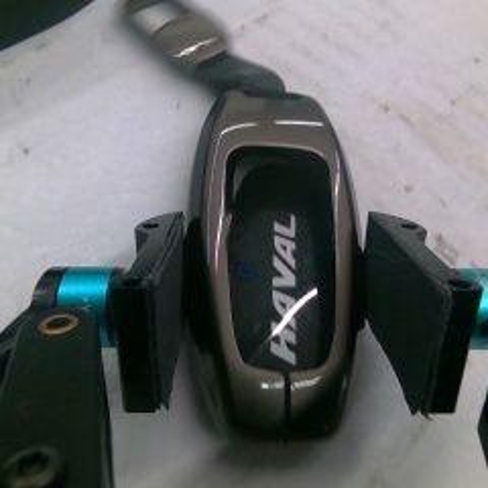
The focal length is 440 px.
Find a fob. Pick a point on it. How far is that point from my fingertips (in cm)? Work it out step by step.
Where the fingertips would meet: at (273, 273), depth ~ 11.4 cm
Fob: at (273, 255), depth ~ 9.3 cm
Forward = object depth - fingertip depth = 9.3 - 11.4 = -2.1 cm
Right of the fingertips ~ -0.2 cm
Down from the fingertips ~ -0.5 cm
Total distance = sqrt(forward**2 + right**2 + down**2) = sqrt((-2.1)**2 + (-0.2)**2 + (-0.5)**2) = 2.2 cm
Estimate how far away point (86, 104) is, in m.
0.132
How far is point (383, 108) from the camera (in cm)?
14.5
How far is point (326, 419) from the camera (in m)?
0.084
